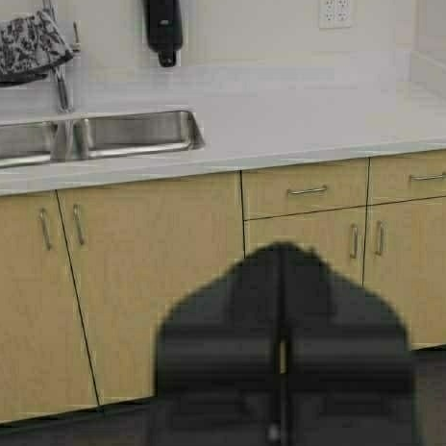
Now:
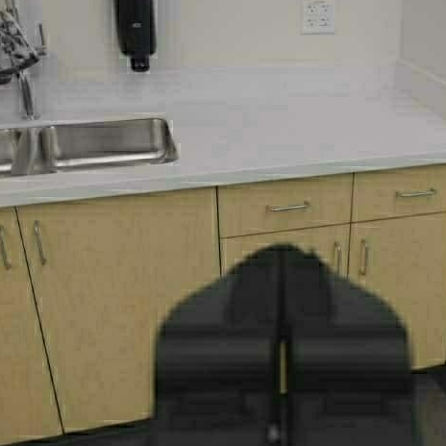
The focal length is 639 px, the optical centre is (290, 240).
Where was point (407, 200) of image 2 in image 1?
[420, 183]
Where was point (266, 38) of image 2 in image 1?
[286, 33]
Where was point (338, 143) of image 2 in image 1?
[355, 130]
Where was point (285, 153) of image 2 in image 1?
[305, 140]
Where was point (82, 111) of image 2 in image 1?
[113, 104]
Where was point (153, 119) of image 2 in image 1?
[180, 112]
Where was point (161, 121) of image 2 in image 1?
[187, 113]
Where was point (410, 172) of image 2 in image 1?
[423, 157]
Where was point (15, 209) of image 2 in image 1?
[56, 192]
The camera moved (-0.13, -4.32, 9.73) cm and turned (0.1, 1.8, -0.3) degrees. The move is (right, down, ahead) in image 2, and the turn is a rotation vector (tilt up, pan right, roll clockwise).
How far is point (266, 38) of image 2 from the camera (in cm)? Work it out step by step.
In image 1: (286, 33)
Lens distortion: small
Without the rotation = (286, 33) rotated by (-0.1, -1.8, 0.3) degrees = (267, 34)
Shift in y = 34 - 38 = -4 px, too small to triangulate
Depth ≈ 184.0 cm
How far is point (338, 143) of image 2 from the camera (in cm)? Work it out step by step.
In image 1: (355, 130)
Lens distortion: small
Without the rotation = (355, 130) rotated by (-0.1, -1.8, 0.3) degrees = (335, 132)
Shift in y = 132 - 143 = -11 px
Pixels from centre = 132 - 240 = -108 px
Depth = (focal length × move down - pixels from centre × move ahead) / shift = (639 × (-4.32) - (-108) × 9.73) / (-11) = (-2760.48 - (-1050.84)) / (-11) = -1709.64 / (-11) = 155.4 cm
